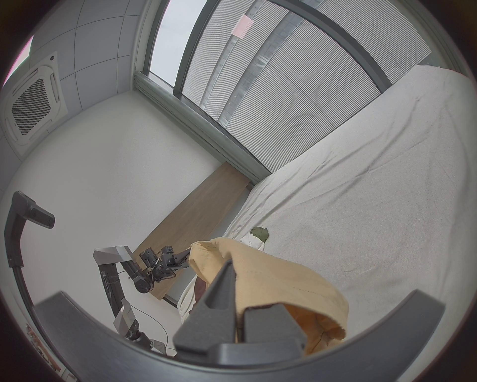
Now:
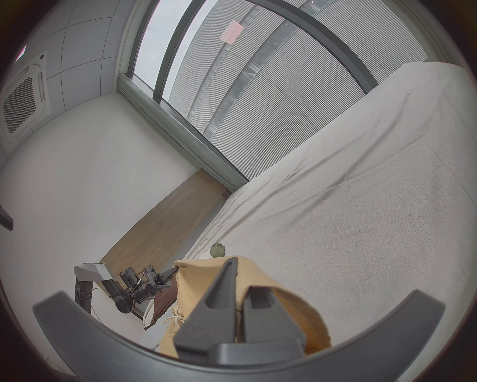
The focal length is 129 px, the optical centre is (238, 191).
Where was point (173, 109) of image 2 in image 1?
[194, 104]
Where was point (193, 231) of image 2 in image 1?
[222, 221]
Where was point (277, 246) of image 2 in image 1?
[322, 220]
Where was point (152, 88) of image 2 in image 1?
[171, 85]
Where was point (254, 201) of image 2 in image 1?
[286, 190]
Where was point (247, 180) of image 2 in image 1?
[270, 171]
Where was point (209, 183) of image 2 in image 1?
[234, 175]
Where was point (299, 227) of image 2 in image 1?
[338, 205]
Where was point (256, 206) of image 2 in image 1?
[291, 193]
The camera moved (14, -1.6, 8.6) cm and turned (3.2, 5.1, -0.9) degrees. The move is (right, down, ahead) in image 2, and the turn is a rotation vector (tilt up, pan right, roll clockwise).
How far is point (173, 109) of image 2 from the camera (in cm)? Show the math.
In image 1: (194, 104)
Lens distortion: too large to triangulate
Depth by eye ≈ 131.8 cm
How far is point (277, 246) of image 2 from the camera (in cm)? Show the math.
In image 1: (322, 220)
Lens distortion: too large to triangulate
Depth by eye ≈ 29.6 cm
